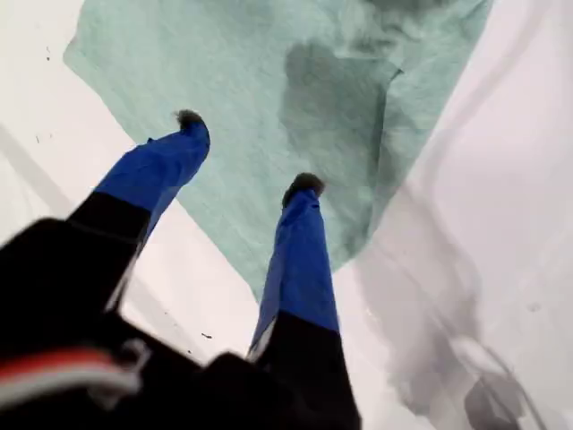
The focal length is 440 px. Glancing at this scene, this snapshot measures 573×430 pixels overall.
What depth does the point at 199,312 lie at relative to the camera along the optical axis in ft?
1.274

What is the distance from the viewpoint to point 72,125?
0.386 metres

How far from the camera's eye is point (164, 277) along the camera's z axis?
395 mm

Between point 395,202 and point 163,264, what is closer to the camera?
point 395,202

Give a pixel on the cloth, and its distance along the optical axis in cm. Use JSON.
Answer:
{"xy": [268, 72], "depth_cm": 28.0}

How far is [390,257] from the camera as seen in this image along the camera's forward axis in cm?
29.2

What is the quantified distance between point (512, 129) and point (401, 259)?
102 millimetres

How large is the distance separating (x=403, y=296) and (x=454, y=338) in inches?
1.61

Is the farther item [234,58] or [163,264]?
[163,264]

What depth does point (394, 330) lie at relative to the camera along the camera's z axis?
308 millimetres

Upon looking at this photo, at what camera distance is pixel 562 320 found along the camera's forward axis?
25.7 centimetres

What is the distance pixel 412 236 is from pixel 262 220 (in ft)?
0.357

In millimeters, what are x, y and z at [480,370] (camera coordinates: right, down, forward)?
(128, 101, 289)

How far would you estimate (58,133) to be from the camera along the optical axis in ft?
1.301

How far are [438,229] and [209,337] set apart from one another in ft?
0.735

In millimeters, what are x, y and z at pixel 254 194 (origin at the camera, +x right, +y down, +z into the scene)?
(-22, -15, 323)

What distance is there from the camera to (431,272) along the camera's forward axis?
0.283 meters
